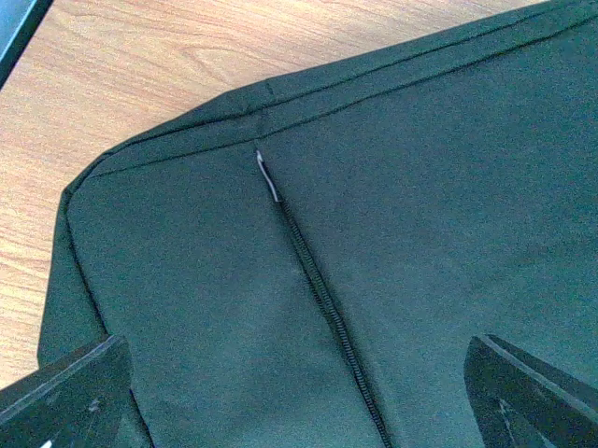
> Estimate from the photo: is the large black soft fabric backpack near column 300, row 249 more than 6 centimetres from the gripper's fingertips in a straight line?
Yes
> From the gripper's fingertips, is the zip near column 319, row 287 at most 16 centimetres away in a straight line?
Yes
